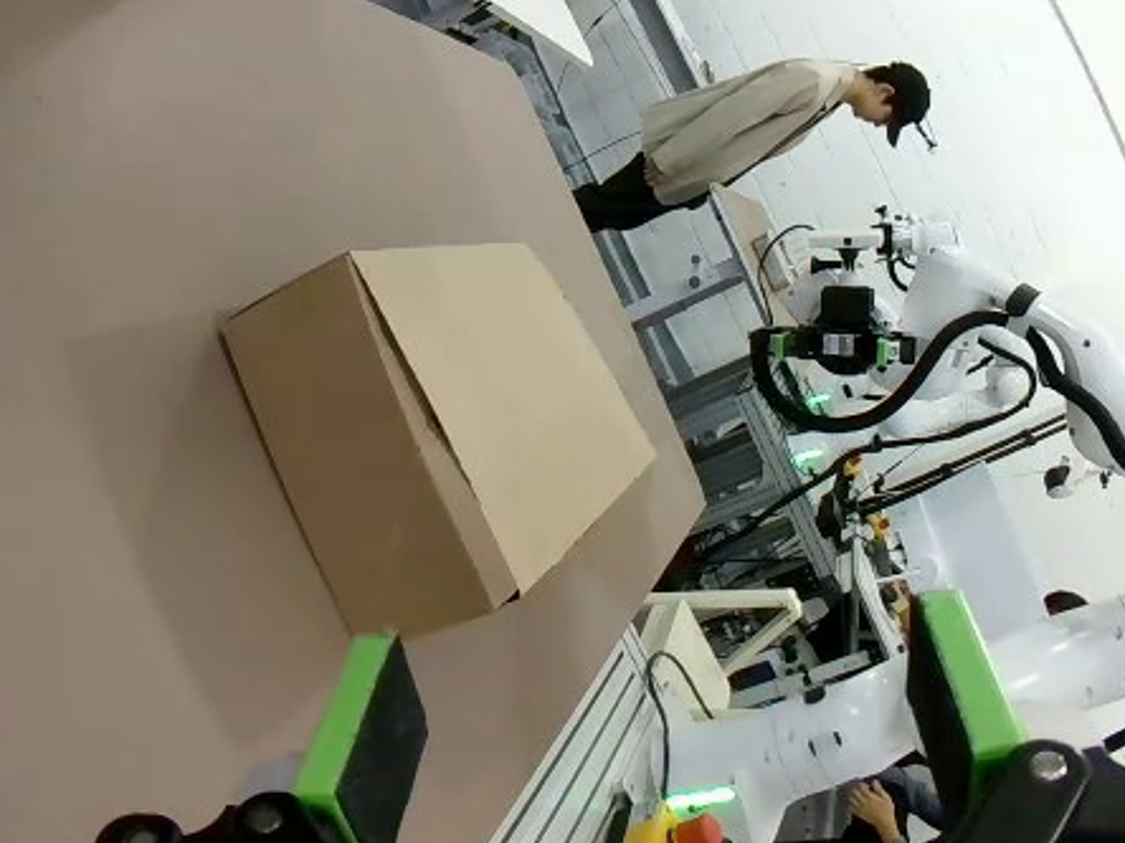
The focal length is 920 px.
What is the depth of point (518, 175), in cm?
94.1
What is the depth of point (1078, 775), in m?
0.088
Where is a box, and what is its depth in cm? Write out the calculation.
Location: (444, 421)
Endpoints: (357, 251), (527, 591)
Size in the image = √((527 - 357)² + (591 - 251)²) = 380 px
True size ≈ 17.7 cm
Depth = focal length × true size / size in the image = 920 × 17.7 / 380 = 42.9 cm
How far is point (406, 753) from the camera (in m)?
0.124
